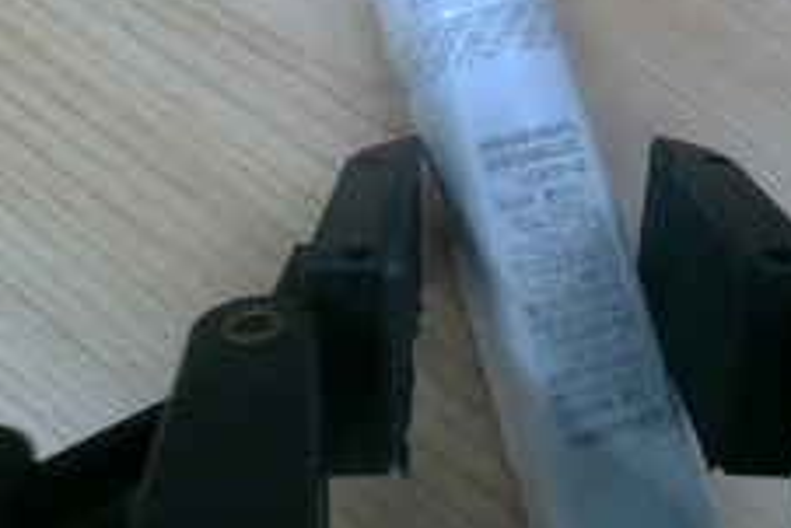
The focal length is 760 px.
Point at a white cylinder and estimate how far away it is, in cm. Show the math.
Pixel: (600, 445)
Opposite edges: (455, 247), (609, 200)
Size in the image = sqrt((609 - 455)^2 + (247 - 200)^2) = 161 px
Actual size ≈ 1.8 cm
Depth = focal length * actual size / size in the image = 760 * 1.8 / 161 = 8.5 cm
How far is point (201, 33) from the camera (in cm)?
11.7
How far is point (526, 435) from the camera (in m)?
0.083
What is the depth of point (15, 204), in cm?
10.7
